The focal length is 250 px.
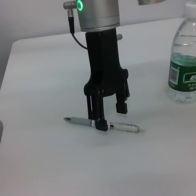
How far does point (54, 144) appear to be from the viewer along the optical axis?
0.412 meters

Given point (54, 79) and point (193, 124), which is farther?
point (54, 79)

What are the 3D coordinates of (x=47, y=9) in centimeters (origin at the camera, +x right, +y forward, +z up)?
(-15.8, 78.2, 27.7)

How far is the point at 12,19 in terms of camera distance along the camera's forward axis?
77.4cm

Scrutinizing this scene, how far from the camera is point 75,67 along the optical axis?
0.634m

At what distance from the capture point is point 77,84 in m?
0.562

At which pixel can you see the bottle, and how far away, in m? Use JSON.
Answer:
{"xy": [188, 56], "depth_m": 0.421}

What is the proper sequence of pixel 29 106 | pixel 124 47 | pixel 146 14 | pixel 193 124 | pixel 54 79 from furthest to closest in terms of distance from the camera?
pixel 146 14 → pixel 124 47 → pixel 54 79 → pixel 29 106 → pixel 193 124

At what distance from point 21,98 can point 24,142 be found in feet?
0.459

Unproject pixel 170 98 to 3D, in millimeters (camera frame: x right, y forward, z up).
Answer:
(143, 490, -1)

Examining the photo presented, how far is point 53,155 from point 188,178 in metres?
0.202

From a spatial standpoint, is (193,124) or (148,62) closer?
(193,124)

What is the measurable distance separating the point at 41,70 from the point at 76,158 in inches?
12.44

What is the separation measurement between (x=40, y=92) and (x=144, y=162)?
0.945 ft

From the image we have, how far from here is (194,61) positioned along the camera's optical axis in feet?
1.387

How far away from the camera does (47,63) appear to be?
66.1 cm

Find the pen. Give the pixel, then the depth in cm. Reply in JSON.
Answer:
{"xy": [124, 127], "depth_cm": 42.3}

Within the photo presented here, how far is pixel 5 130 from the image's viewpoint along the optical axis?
17.80 inches

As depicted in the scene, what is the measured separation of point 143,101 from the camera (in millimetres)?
490
